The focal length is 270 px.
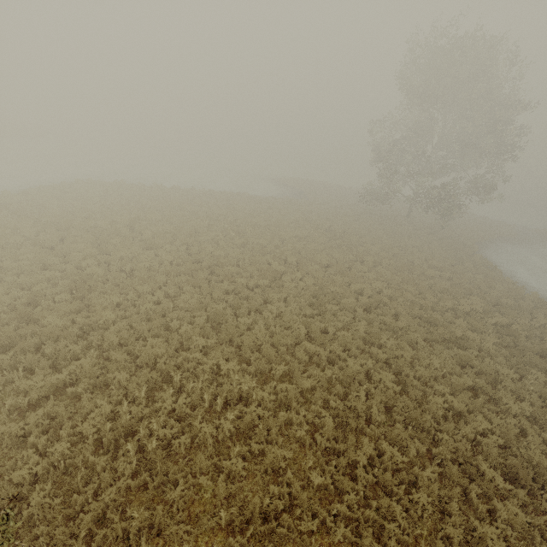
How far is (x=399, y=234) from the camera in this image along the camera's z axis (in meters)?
26.7

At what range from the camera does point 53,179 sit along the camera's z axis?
89.4 ft

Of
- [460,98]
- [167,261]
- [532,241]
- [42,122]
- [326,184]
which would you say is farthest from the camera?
[42,122]

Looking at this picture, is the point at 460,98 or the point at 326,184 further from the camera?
the point at 326,184

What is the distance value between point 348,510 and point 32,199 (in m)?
25.6

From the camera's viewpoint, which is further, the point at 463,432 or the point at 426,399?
the point at 426,399

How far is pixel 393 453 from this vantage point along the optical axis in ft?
23.5

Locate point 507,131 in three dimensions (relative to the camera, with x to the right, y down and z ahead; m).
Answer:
(20.02, -12.19, 23.42)

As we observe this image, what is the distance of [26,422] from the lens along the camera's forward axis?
21.0 ft

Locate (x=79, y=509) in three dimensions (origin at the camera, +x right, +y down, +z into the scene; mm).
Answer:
(-3954, 4827, 5586)

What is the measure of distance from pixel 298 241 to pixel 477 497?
16796 mm

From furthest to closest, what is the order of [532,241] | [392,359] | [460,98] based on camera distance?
[532,241], [460,98], [392,359]

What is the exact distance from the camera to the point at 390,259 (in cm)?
2005

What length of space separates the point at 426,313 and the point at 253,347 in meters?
9.82

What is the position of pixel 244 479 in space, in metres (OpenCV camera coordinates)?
(-0.69, 4.96, 6.59)

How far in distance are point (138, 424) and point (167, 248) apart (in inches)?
421

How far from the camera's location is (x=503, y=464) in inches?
302

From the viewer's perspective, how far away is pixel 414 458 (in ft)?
24.7

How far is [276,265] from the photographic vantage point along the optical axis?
16078 millimetres

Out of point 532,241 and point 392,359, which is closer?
point 392,359

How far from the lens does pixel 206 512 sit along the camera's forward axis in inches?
233
